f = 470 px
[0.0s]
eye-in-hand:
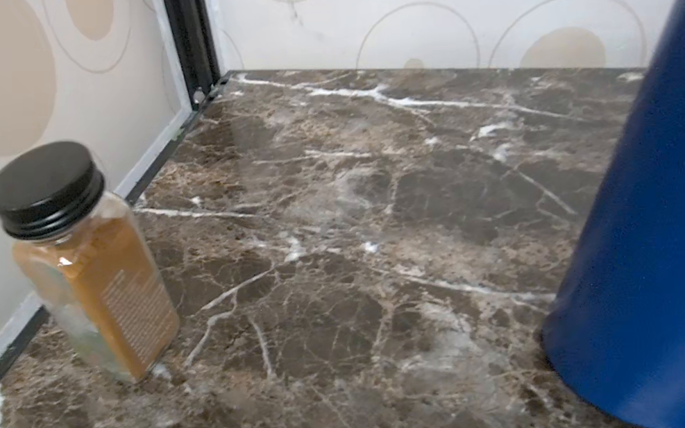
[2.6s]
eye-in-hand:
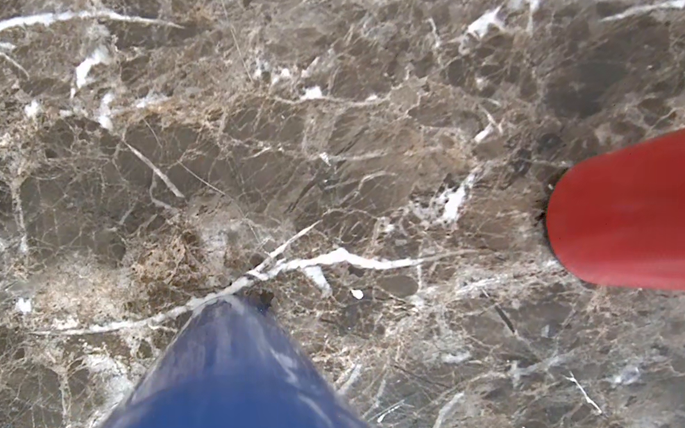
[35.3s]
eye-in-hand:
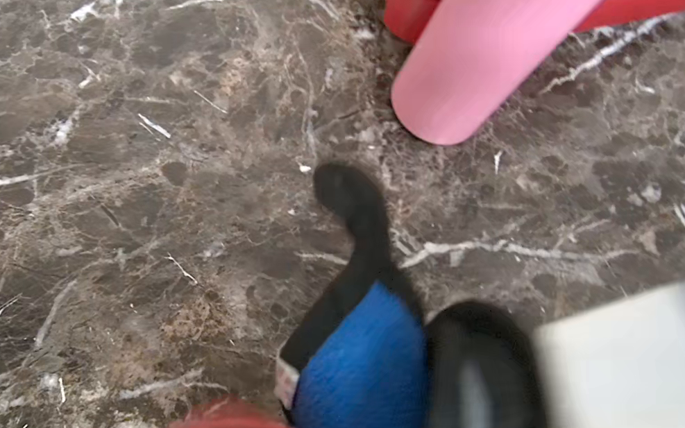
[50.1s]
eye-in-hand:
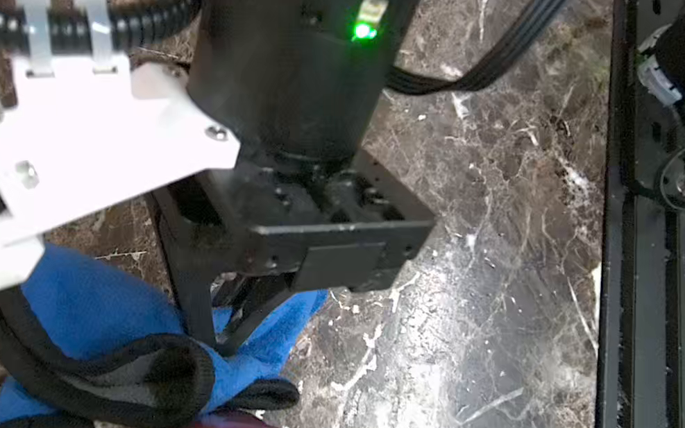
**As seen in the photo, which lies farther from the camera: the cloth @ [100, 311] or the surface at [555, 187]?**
surface at [555, 187]

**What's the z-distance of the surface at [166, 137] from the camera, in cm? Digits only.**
11.8

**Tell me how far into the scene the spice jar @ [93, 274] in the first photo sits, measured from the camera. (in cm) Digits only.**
17.1

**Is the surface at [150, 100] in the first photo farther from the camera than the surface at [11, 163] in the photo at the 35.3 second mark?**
Yes.

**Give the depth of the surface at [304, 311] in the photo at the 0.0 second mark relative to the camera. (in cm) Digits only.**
24.4

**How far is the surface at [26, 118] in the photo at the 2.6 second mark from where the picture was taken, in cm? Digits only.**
23.8

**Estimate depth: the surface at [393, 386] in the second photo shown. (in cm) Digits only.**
26.2

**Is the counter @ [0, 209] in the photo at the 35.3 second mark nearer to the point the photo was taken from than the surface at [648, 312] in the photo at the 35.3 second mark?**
No.

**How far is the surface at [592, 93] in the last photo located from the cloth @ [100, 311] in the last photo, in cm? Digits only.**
38.5

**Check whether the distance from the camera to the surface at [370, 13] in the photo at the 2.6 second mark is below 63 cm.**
Yes.

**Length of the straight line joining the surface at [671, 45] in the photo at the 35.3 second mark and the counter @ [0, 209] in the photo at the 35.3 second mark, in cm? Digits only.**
51.1

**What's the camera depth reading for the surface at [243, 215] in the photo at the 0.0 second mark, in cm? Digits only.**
30.3

